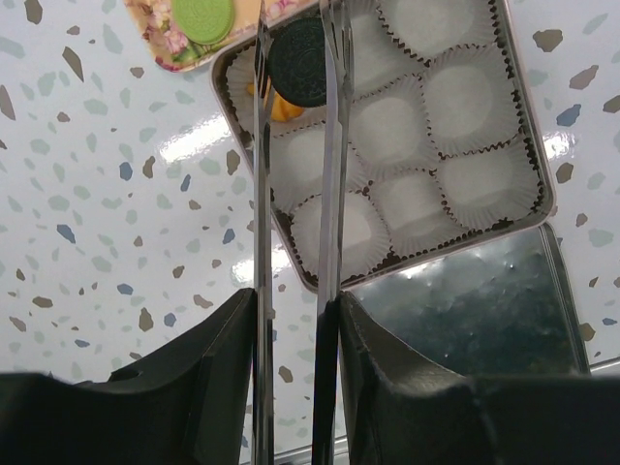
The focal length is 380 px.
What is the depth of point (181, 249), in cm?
34.1
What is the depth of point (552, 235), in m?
0.303
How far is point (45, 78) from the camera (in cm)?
30.5
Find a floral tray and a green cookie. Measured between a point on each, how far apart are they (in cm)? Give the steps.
Floral tray: at (175, 52), depth ≈ 28.6 cm
Green cookie: at (205, 19), depth ≈ 27.0 cm
Difference in the image plane ≈ 3.2 cm
Depth difference = 28.6 - 27.0 = 1.6 cm
Straight-line distance = √(difference in the image plane² + depth difference²) = √(3.2² + 1.6²) = 3.6 cm
